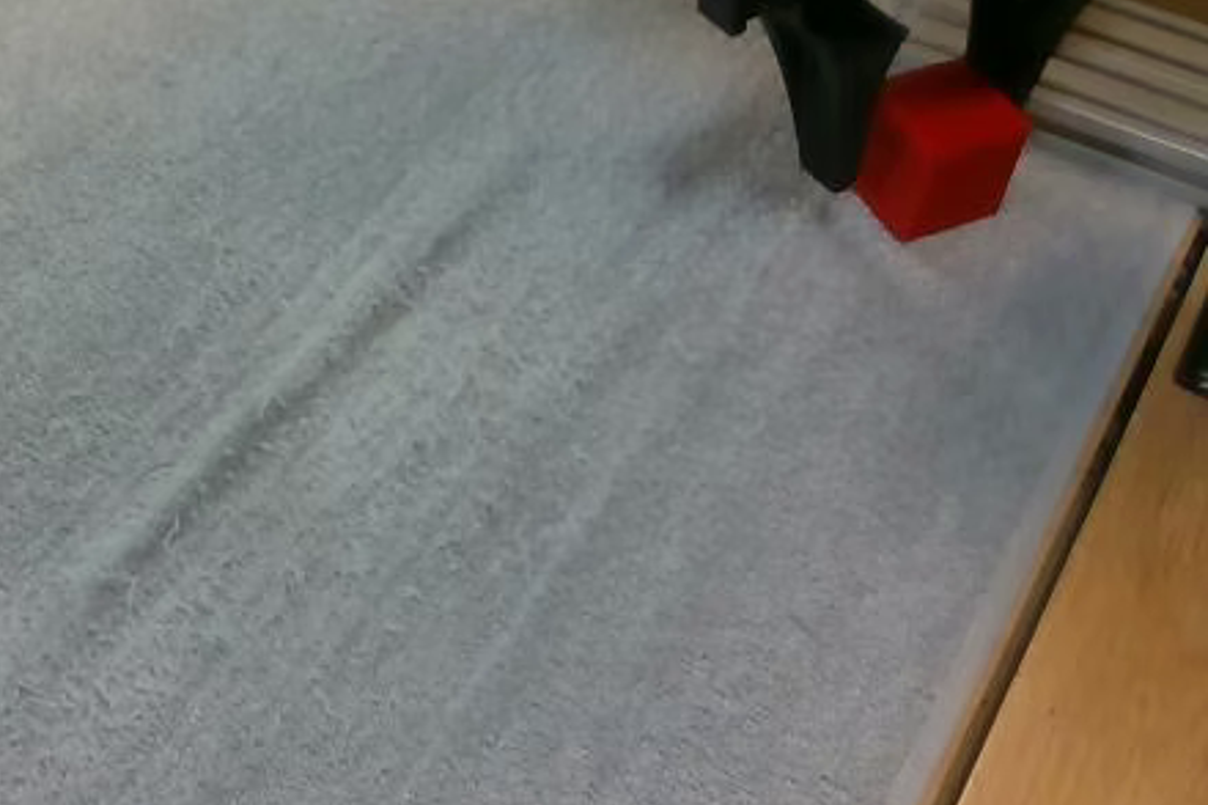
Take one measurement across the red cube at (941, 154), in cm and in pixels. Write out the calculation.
Actual span: about 4.5 cm
Edges: (871, 126), (1008, 181)
Span in the image = sqrt((1008 - 871)^2 + (181 - 126)^2) = 148 px
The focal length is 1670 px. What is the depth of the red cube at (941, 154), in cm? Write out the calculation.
Depth = focal length * actual span / span in the image = 1670 * 4.5 / 148 = 50.8 cm
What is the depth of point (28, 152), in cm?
52.8
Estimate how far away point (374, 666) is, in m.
0.419
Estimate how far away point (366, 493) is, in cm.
44.9
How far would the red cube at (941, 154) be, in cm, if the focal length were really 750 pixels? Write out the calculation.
Depth = focal length * actual span / span in the image = 750 * 4.5 / 148 = 22.8 cm
